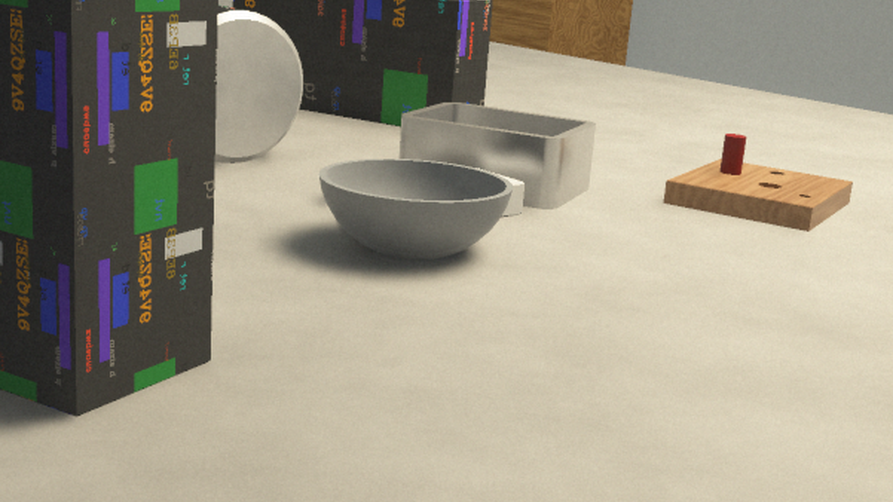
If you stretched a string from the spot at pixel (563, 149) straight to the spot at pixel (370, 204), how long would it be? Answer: 16.5 centimeters.
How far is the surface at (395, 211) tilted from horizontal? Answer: 75°.
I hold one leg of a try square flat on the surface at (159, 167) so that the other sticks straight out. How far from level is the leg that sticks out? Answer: 0°.
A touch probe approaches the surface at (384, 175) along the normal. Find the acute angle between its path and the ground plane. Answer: 18°.
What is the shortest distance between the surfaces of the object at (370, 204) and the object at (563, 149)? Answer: 6.9 centimeters.
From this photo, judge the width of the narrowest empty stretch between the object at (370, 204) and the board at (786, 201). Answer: 14.7 centimeters.
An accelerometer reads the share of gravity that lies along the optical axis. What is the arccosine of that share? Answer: 74°.
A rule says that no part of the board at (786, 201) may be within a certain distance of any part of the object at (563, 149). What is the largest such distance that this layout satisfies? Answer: 4.5 centimeters.
